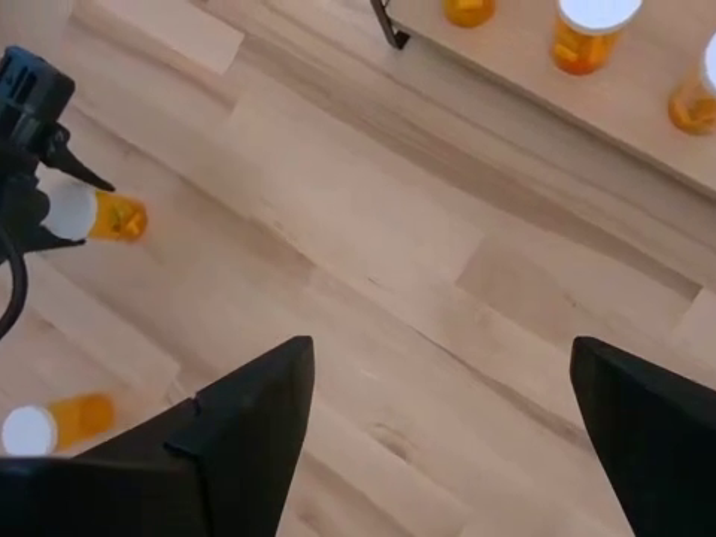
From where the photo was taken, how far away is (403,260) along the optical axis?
1.257 feet

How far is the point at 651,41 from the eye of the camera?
297mm

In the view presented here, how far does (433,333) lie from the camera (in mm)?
373

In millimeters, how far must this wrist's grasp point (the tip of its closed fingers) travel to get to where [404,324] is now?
274

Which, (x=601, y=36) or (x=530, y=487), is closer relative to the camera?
(x=601, y=36)

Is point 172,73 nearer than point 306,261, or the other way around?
point 306,261

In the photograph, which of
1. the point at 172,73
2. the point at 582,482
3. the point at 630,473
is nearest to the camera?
the point at 630,473

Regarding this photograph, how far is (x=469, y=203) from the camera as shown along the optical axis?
0.370 meters

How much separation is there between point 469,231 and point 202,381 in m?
0.261

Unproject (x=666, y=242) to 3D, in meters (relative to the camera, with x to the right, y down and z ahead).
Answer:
(0.224, -0.019, 0.328)

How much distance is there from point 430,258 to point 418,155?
0.274 ft

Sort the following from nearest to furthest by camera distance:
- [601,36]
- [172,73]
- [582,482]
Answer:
[601,36], [582,482], [172,73]

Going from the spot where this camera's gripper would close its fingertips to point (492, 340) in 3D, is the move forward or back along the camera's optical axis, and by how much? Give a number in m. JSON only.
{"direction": "forward", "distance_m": 0.252}

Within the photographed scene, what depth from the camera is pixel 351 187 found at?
39.9 cm

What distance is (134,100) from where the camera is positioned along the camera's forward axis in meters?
0.465

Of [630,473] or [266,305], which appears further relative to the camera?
[266,305]

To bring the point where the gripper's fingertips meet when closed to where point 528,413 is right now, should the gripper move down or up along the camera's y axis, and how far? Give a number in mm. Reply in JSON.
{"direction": "down", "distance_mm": 90}

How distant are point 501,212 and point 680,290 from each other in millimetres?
140

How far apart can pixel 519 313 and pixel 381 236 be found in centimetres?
12.5

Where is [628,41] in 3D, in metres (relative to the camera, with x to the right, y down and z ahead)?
(0.179, -0.151, 0.301)

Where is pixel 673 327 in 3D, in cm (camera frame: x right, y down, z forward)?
(22.7, 4.2, 32.3)

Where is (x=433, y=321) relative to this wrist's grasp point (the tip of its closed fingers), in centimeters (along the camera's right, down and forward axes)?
(3.9, 2.2, 26.6)

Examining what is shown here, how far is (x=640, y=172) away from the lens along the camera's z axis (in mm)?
335

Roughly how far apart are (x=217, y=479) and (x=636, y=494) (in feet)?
0.224

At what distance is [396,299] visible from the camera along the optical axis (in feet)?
1.257

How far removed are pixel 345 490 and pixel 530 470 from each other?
146mm

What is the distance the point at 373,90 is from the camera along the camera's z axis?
39.8cm
